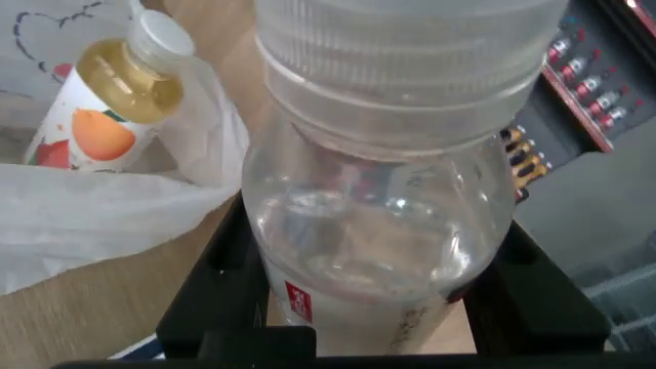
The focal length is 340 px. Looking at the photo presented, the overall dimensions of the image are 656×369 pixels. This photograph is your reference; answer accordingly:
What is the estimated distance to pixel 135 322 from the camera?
25.8 cm

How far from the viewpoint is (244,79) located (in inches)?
17.25

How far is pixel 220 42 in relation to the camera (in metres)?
0.448

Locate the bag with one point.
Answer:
(103, 214)

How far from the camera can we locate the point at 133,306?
0.865ft

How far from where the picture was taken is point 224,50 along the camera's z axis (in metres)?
0.447

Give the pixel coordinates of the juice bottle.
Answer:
[108, 108]

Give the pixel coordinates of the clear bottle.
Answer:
[379, 205]

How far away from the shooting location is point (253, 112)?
0.436 meters
